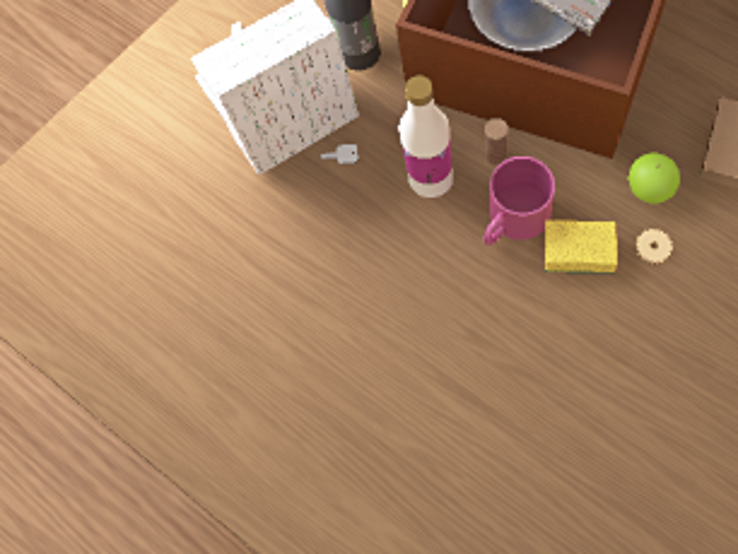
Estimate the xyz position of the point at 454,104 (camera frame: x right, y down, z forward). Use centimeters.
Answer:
(11.6, -23.5, 125.4)

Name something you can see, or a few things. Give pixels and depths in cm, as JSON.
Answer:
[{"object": "sponge", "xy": [582, 246], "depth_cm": 114.0}, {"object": "bottle", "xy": [425, 140], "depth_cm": 108.8}]

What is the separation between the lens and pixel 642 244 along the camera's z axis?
116.1cm

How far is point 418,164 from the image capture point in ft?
3.748

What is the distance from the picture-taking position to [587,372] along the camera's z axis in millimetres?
1124

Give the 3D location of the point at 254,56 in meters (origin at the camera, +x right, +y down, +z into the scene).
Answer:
(-0.133, -0.257, 1.089)

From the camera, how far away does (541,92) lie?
113.2 cm

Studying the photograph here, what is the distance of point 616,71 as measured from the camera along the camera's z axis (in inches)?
49.46

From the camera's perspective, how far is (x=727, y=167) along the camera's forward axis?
45.63 inches

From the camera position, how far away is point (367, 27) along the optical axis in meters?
1.225

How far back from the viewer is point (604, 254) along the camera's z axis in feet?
3.719
